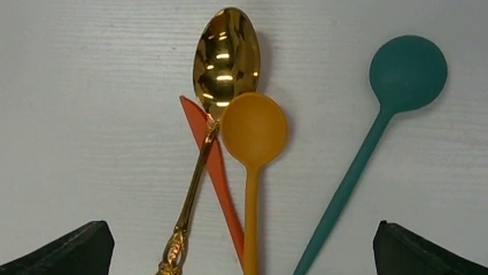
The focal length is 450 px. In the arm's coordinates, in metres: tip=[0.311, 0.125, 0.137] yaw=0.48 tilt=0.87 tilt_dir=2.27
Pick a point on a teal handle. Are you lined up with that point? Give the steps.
Teal handle: pixel (341, 196)
Spot straight below the gripper: (298, 199)
Gap right in the image: about 0.026 m
Gap up in the image: about 0.003 m
Image right, in the arm's axes = (cos(yaw), sin(yaw)) = (cos(0.48), sin(0.48)) = (0.887, 0.462)
Image up, in the arm's axes = (-sin(yaw), cos(yaw)) = (-0.462, 0.887)
Move = gap right * image right + gap up * image up = 0.026 * (0.887, 0.462) + 0.003 * (-0.462, 0.887) = (0.022, 0.015) m
Goal = tip + move = (0.311, 0.125) + (0.022, 0.015) = (0.333, 0.140) m
Distance to move = sqrt(0.022^2 + 0.015^2) = 0.027 m
Lined up (within 0.02 m)? 0.027 >= 0.02, so no
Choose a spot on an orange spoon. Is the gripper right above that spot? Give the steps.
Orange spoon: pixel (252, 123)
Spot straight below the gripper: (298, 199)
Gap right in the image: about -0.026 m
Gap up in the image: about 0.046 m
Image right, in the arm's axes = (cos(yaw), sin(yaw)) = (cos(0.48), sin(0.48)) = (0.887, 0.462)
Image up, in the arm's axes = (-sin(yaw), cos(yaw)) = (-0.462, 0.887)
Move = gap right * image right + gap up * image up = -0.026 * (0.887, 0.462) + 0.046 * (-0.462, 0.887) = (-0.044, 0.029) m
Goal = tip + move = (0.311, 0.125) + (-0.044, 0.029) = (0.267, 0.154) m
Distance to move = sqrt((-0.044)^2 + 0.029^2) = 0.053 m
Lined up (within 0.02 m)? 0.053 >= 0.02, so no
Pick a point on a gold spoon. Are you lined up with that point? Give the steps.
Gold spoon: pixel (226, 63)
Spot straight below the gripper: (298, 199)
Gap right in the image: about -0.036 m
Gap up in the image: about 0.080 m
Image right, in the arm's axes = (cos(yaw), sin(yaw)) = (cos(0.48), sin(0.48)) = (0.887, 0.462)
Image up, in the arm's axes = (-sin(yaw), cos(yaw)) = (-0.462, 0.887)
Move = gap right * image right + gap up * image up = -0.036 * (0.887, 0.462) + 0.080 * (-0.462, 0.887) = (-0.069, 0.054) m
Goal = tip + move = (0.311, 0.125) + (-0.069, 0.054) = (0.242, 0.179) m
Distance to move = sqrt((-0.069)^2 + 0.054^2) = 0.088 m
Lined up (within 0.02 m)? 0.088 >= 0.02, so no
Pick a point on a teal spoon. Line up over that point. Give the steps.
Teal spoon: pixel (408, 73)
Spot straight below the gripper: (298, 199)
Gap right in the image: about 0.063 m
Gap up in the image: about 0.071 m
Image right, in the arm's axes = (cos(yaw), sin(yaw)) = (cos(0.48), sin(0.48)) = (0.887, 0.462)
Image up, in the arm's axes = (-sin(yaw), cos(yaw)) = (-0.462, 0.887)
Move = gap right * image right + gap up * image up = 0.063 * (0.887, 0.462) + 0.071 * (-0.462, 0.887) = (0.023, 0.092) m
Goal = tip + move = (0.311, 0.125) + (0.023, 0.092) = (0.334, 0.217) m
Distance to move = sqrt(0.023^2 + 0.092^2) = 0.095 m
Already lined up (within 0.02 m)? 0.095 >= 0.02, so no
